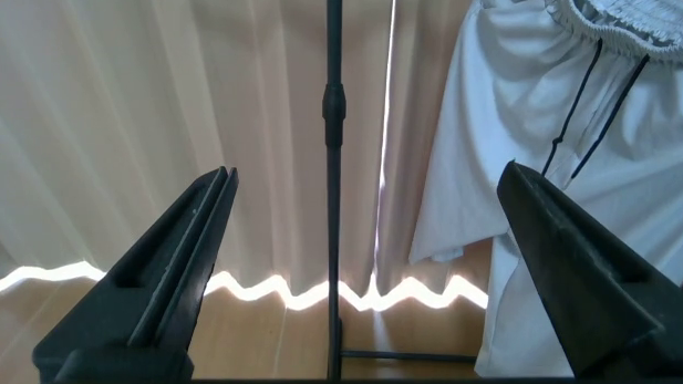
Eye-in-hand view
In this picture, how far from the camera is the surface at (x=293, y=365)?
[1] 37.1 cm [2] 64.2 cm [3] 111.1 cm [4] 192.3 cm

3

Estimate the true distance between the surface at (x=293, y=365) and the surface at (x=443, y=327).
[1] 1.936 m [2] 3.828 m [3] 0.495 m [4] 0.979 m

3

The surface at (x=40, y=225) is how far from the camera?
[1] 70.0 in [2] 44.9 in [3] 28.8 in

2

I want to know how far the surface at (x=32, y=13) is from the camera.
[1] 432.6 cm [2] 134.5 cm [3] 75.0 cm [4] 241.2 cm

3

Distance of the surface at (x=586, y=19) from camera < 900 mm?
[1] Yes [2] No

1

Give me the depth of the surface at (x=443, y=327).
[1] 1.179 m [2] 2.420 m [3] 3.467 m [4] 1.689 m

1

